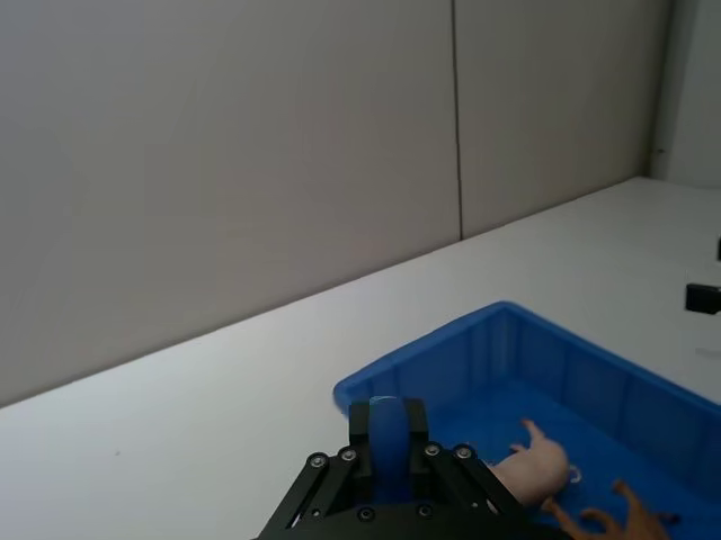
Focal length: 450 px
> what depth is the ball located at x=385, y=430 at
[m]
0.152
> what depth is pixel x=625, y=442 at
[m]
0.312
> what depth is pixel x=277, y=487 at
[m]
0.323
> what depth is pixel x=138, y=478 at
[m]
0.336
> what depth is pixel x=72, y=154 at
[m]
0.401
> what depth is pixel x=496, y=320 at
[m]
0.375
